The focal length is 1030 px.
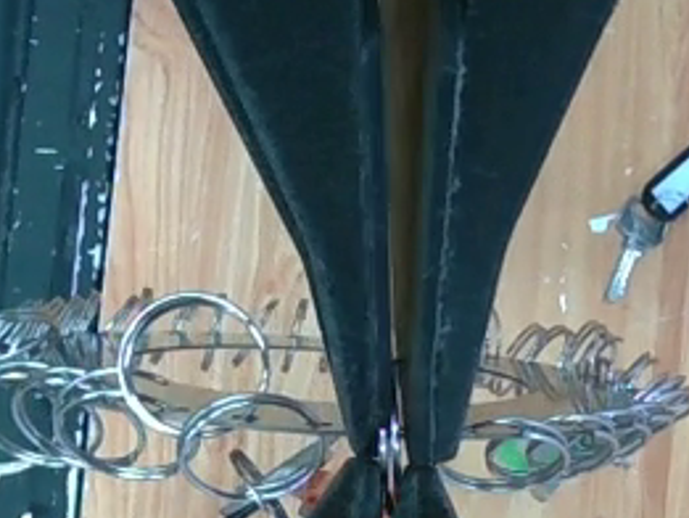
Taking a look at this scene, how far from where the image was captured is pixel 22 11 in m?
0.477

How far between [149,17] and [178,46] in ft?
0.059

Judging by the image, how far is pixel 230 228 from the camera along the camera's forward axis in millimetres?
476

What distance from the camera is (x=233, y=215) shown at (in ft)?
1.564

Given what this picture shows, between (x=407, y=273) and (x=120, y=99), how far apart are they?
1.247 ft

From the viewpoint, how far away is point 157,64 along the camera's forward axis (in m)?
0.479

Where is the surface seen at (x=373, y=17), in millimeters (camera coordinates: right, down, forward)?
(3, -22, 96)

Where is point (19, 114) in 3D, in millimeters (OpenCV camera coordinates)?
(-142, -62, 475)

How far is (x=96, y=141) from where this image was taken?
476 millimetres

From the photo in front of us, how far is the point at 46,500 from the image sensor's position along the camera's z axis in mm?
463

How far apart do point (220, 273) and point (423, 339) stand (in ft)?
1.169

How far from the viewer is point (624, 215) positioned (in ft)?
1.599

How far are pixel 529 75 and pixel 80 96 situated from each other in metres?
0.403

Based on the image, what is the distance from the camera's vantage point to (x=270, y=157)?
10.4 centimetres

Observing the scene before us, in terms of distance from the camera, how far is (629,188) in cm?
48.9

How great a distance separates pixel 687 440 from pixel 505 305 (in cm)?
11.2

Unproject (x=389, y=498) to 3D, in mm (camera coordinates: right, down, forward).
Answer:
(6, 30, 129)

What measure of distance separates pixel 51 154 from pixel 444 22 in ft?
1.323
